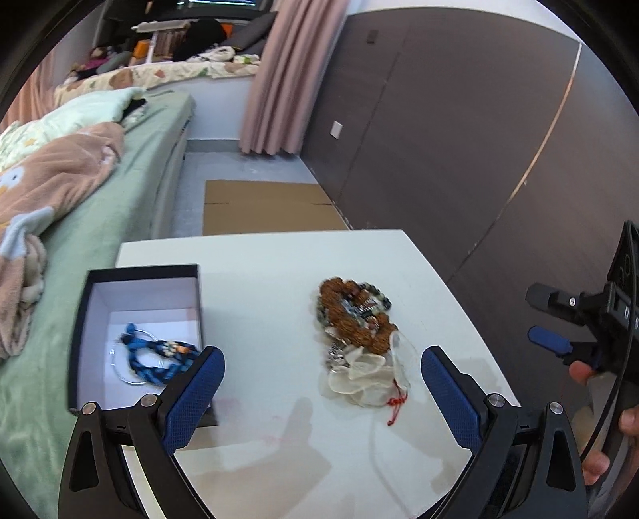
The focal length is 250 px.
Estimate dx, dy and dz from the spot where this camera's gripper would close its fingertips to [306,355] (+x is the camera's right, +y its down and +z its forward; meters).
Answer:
(-0.013, 0.037, 0.088)

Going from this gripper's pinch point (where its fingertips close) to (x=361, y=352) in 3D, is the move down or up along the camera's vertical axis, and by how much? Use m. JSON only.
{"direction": "down", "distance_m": 0.031}

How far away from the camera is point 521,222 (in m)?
0.466

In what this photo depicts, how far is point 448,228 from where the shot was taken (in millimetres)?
690

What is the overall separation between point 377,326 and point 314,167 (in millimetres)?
1452

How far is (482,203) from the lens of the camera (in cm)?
56.8

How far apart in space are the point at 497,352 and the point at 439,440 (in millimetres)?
536

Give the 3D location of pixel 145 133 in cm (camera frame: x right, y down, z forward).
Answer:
(-48.7, -39.7, 46.1)

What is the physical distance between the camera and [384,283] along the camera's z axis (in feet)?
1.034

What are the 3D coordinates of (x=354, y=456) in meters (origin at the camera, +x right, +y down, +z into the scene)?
(0.028, 0.148, 0.163)

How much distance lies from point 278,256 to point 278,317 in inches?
3.33

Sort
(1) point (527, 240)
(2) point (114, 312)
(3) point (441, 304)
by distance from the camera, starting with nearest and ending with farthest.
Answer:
(2) point (114, 312) → (3) point (441, 304) → (1) point (527, 240)

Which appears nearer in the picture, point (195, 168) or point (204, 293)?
point (204, 293)

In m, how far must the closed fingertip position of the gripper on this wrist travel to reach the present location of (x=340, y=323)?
0.091

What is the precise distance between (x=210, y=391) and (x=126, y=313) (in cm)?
16.3

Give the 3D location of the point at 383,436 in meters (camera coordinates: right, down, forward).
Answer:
(0.055, 0.141, 0.180)

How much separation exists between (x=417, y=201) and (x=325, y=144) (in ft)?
2.644

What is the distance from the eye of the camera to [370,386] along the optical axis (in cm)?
18.8

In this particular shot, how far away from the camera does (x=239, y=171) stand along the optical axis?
51.59 inches

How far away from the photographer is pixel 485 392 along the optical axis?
0.232 meters

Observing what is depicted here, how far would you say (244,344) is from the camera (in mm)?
207

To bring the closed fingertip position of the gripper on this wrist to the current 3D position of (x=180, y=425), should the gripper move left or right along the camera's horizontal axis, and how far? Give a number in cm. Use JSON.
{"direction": "left", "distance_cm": 4.6}

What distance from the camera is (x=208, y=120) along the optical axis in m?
1.237

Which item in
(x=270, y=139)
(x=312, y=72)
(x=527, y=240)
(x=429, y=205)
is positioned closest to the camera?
(x=527, y=240)

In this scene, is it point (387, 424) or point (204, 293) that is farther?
point (204, 293)

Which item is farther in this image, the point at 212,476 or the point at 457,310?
the point at 457,310

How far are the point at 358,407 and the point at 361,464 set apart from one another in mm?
54
